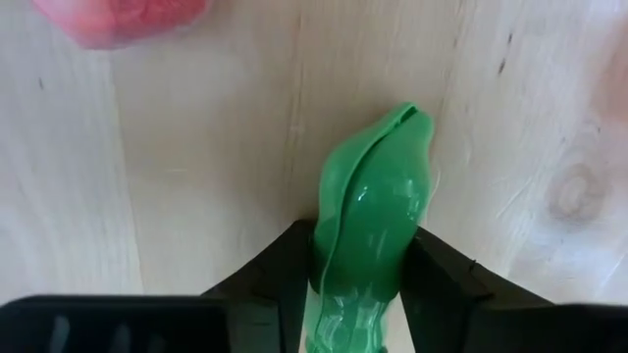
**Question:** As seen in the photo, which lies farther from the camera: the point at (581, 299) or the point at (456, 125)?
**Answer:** the point at (581, 299)

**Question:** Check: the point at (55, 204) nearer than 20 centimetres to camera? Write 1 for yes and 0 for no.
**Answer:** 1

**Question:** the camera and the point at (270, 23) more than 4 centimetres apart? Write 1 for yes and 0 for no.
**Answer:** 1

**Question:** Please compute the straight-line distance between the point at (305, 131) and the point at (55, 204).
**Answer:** approximately 6.9 centimetres

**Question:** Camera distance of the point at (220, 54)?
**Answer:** approximately 7.3 centimetres

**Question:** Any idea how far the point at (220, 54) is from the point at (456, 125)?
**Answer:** approximately 6.6 centimetres

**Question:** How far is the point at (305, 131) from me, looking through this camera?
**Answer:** approximately 8.4 centimetres

